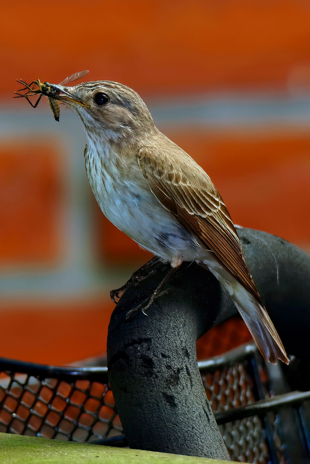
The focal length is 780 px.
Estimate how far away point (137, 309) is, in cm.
22.2
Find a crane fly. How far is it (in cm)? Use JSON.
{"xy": [45, 91], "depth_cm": 28.6}
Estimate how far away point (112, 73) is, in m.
0.40
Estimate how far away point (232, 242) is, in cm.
27.8
